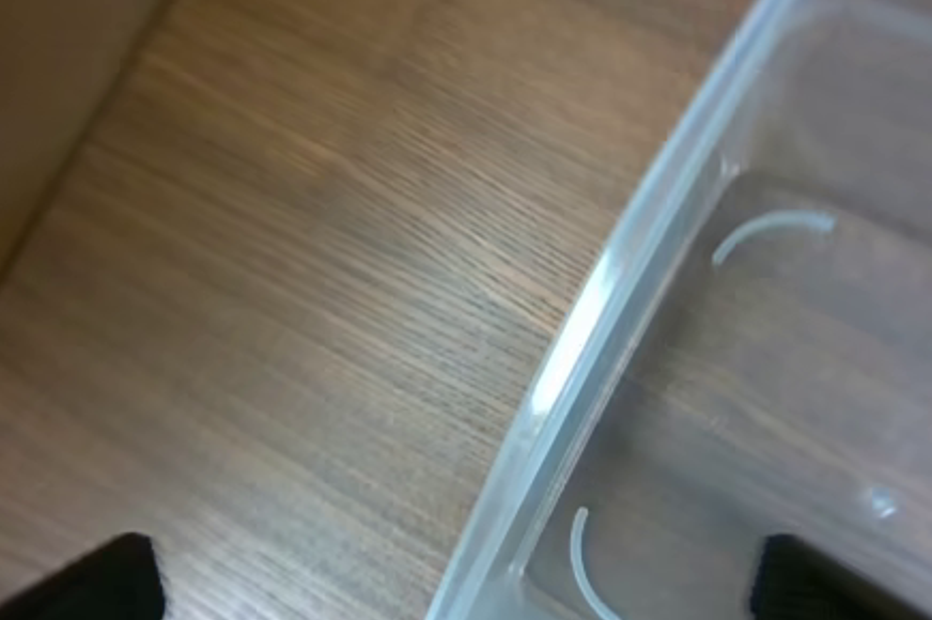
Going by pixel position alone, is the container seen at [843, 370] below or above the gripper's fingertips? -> Above.
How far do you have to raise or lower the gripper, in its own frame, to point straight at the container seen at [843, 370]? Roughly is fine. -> Down 0.04 m.
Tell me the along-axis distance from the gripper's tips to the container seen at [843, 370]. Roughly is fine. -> Roughly 0.12 m.
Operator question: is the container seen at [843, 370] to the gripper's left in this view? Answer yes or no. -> No.
